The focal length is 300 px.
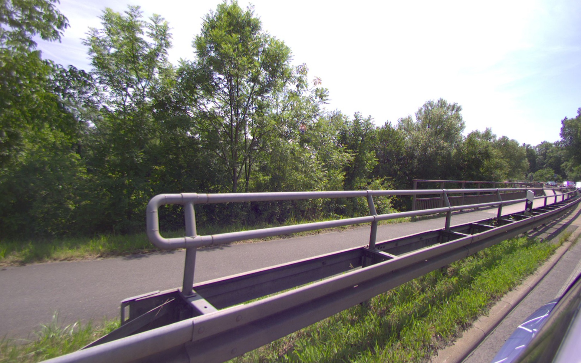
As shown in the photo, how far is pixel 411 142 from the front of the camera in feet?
128

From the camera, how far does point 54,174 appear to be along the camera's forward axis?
17.9 ft

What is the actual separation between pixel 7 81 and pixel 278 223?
6.08 metres

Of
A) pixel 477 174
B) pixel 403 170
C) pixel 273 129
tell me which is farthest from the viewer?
pixel 403 170

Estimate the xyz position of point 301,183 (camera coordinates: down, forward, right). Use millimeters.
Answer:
(163, 8905, 450)

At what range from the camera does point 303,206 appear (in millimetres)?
9279

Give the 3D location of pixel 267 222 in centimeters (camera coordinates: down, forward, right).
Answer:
(123, 864, -55)

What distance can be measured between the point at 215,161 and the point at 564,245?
827 centimetres

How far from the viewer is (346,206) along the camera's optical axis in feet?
39.6

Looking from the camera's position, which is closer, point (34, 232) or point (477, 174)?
point (34, 232)

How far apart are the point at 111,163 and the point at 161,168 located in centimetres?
154

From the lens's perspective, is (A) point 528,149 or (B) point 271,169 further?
(A) point 528,149

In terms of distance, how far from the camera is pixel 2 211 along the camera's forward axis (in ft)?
18.4

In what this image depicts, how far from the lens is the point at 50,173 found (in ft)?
17.9

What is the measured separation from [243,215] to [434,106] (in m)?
40.7

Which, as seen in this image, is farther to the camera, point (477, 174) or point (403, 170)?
point (403, 170)

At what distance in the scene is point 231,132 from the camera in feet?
28.5

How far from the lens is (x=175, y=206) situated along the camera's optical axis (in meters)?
7.50

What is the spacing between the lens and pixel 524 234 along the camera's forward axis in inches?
272

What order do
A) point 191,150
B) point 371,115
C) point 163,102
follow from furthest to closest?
1. point 371,115
2. point 191,150
3. point 163,102

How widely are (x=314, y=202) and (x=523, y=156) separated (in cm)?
7422

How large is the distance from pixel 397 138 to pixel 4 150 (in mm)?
42260

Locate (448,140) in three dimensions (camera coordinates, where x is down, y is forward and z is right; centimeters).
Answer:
(-489, 4112, 2207)
